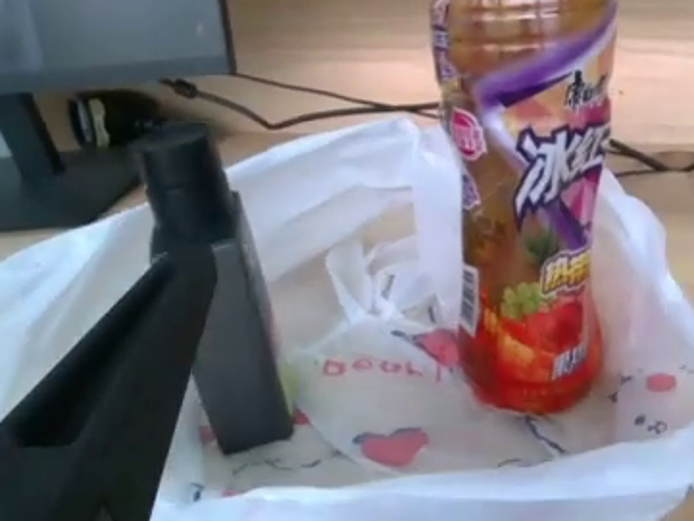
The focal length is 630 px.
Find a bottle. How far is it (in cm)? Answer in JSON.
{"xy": [193, 198], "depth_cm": 23.8}
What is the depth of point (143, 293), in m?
0.100
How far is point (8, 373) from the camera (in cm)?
25.6
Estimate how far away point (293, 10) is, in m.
0.620
